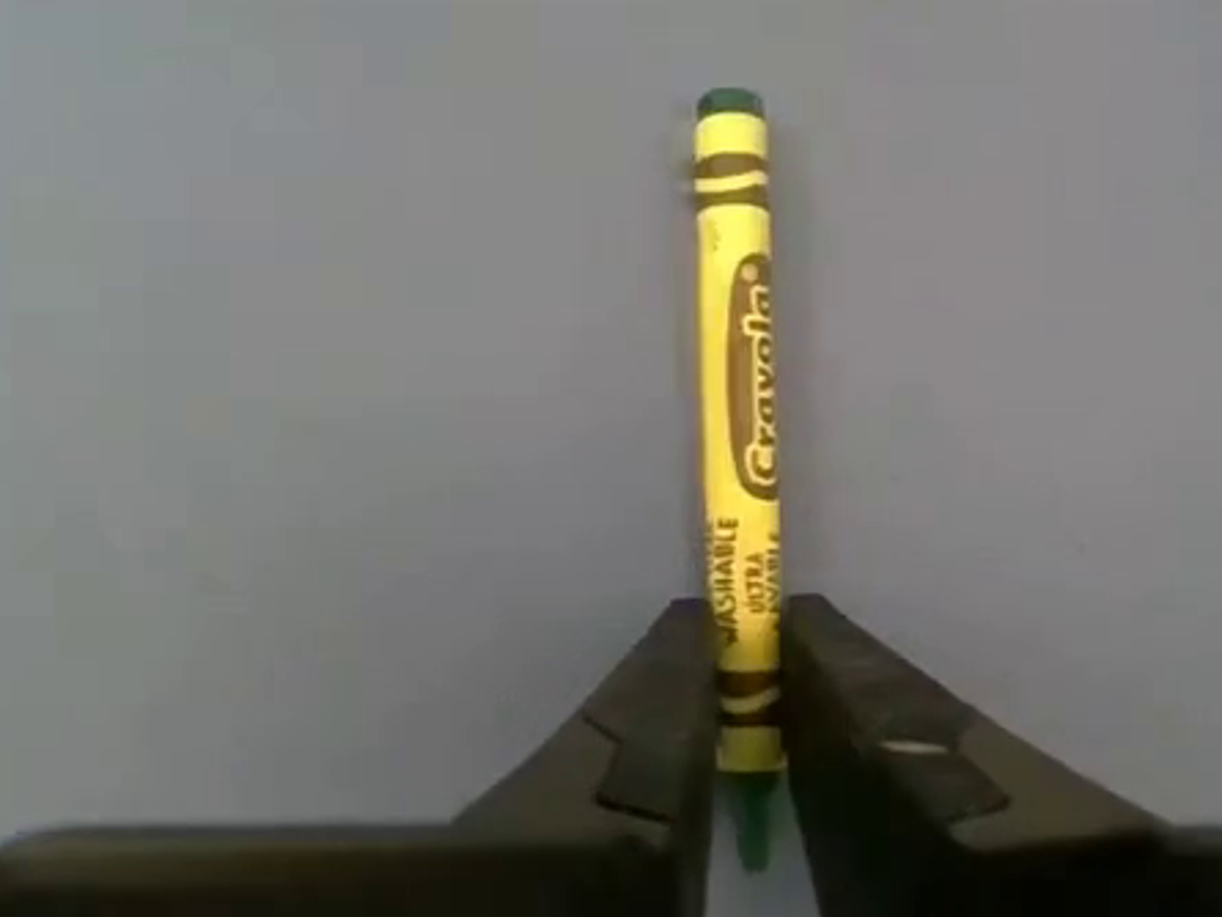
Prompt: Compute the depth of the yellow crayon in camera coordinates. In centimeters, please. Tell me briefly.
Response: The depth of the yellow crayon is 9.4 cm.

Prompt: Guess the length of the yellow crayon. In centimeters, please. Tell me briefly.
Response: At full length, the yellow crayon measures close to 8.5 cm.

